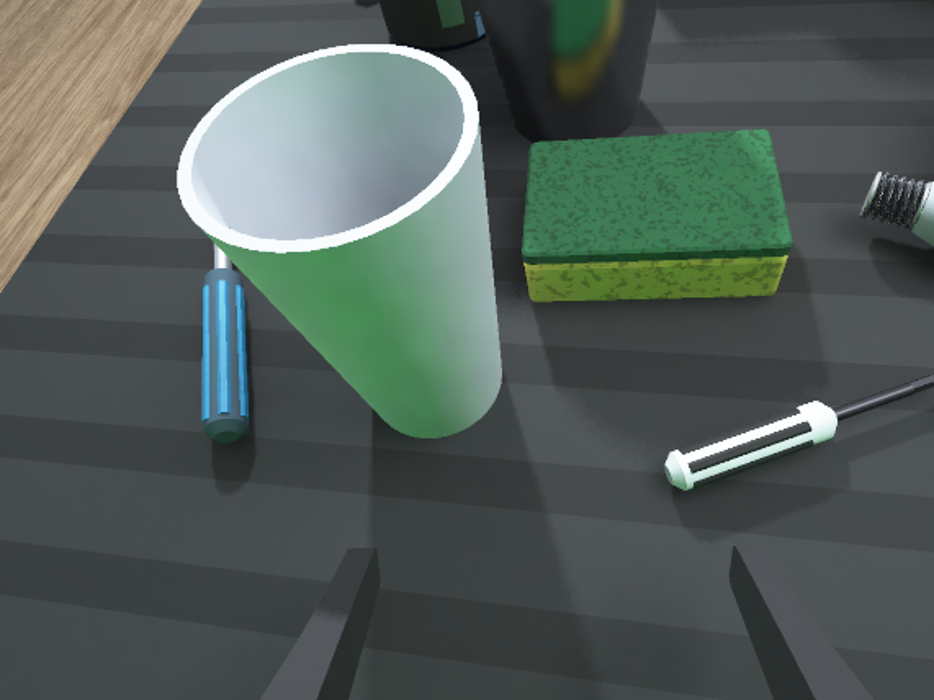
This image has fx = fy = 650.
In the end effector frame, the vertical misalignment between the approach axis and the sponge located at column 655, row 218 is 6cm up.
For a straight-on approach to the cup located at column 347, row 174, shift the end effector 6cm to the left and 8cm up.
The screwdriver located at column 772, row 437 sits 8cm from the gripper's fingertips.
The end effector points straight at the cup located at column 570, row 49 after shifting 1cm to the right and 11cm up.
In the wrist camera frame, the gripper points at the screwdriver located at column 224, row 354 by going up.
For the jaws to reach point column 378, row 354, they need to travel 4cm to the left, 4cm up and 3cm forward.
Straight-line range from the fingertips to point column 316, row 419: 11cm.
